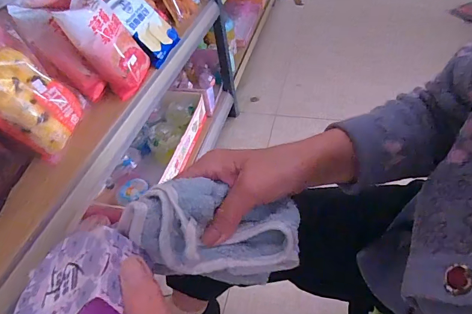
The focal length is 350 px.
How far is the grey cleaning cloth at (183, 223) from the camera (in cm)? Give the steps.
Edges: (116, 224), (299, 250)
Physical size ≈ 14.8 cm
Size in pixels = √((299 - 116)² + (250 - 224)²) = 185 px
Distance from the camera = focal length × physical size / size in pixels = 350 × 14.8 / 185 = 28.0 cm
